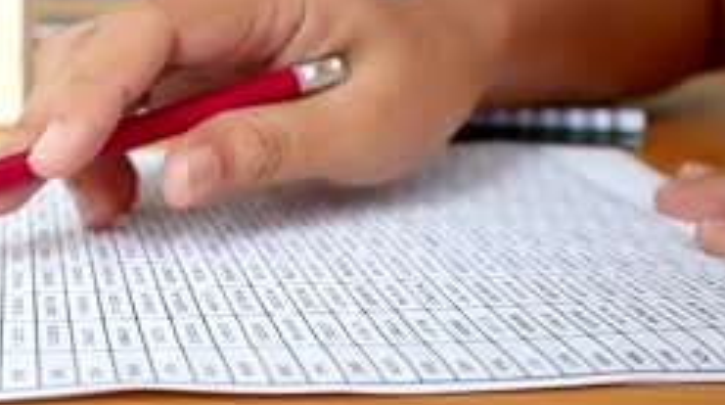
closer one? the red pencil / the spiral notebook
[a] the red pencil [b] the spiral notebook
a
